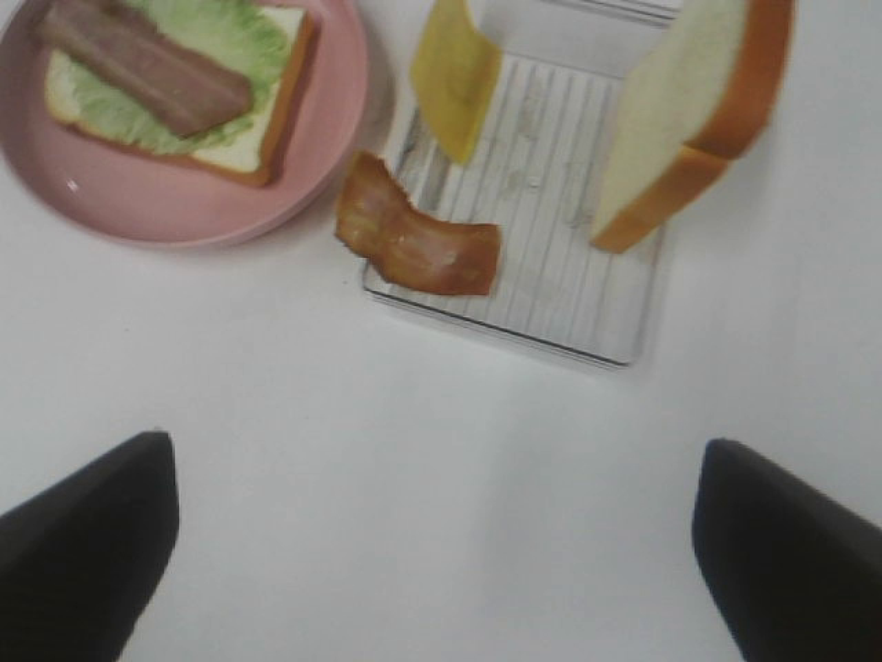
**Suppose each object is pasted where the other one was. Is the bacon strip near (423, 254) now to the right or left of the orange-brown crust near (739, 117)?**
right

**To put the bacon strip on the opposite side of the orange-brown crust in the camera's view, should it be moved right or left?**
right

